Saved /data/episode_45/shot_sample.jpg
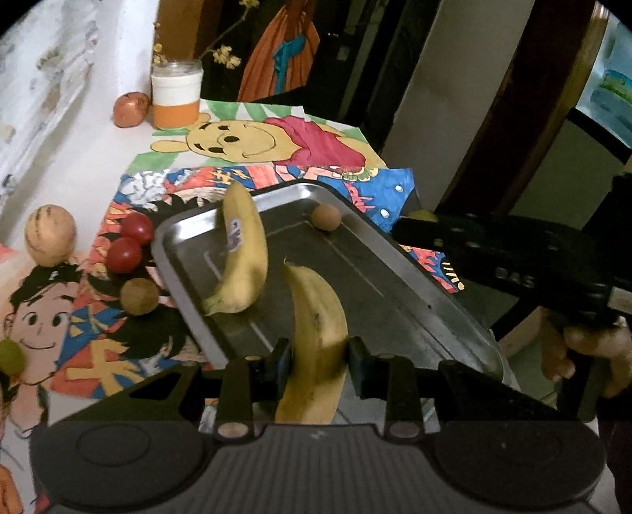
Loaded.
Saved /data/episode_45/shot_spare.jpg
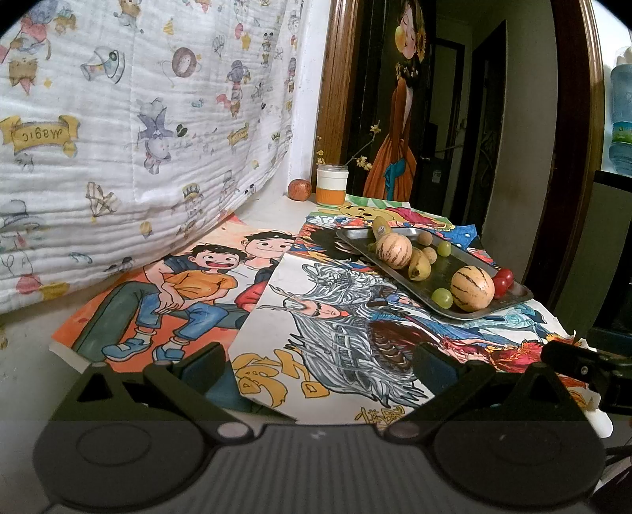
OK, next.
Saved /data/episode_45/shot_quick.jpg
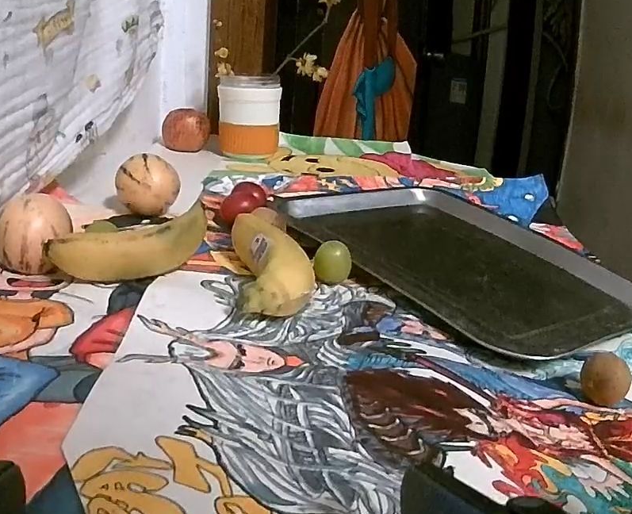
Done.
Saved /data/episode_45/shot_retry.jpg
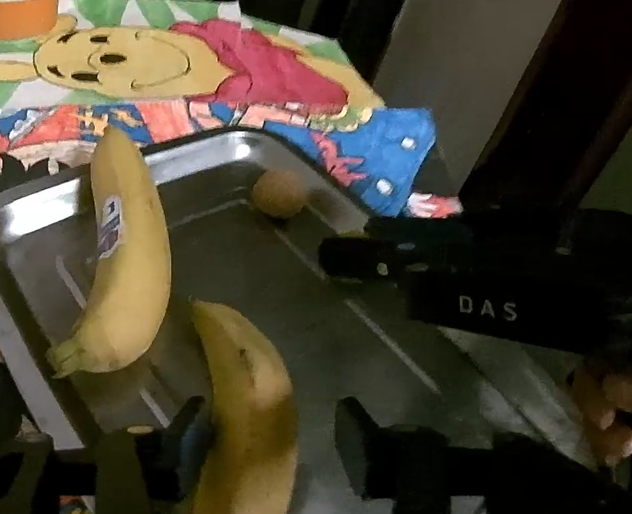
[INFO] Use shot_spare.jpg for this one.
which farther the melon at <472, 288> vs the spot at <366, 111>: the spot at <366, 111>
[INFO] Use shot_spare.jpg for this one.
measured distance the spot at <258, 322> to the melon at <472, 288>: 23 centimeters
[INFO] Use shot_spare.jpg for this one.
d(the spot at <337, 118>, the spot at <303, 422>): 78 centimeters
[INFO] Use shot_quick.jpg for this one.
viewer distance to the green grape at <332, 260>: 37 centimeters
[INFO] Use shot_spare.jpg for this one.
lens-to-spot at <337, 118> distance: 74 centimeters
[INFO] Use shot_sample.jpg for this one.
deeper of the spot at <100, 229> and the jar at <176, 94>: the jar at <176, 94>
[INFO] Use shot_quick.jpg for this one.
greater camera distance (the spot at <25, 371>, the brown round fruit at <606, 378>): the brown round fruit at <606, 378>
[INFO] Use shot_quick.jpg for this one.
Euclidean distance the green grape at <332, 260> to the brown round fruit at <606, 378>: 18 centimeters
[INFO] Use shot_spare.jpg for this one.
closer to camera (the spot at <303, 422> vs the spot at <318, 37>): the spot at <303, 422>
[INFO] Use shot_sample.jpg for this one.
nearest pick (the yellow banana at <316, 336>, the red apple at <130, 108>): the yellow banana
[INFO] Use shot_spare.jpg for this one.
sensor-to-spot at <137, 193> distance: 22 centimeters
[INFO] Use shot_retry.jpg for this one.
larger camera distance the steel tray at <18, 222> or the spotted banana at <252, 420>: the steel tray
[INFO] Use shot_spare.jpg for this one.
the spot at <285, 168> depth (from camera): 78 centimeters
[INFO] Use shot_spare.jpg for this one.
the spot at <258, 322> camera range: 24 centimeters
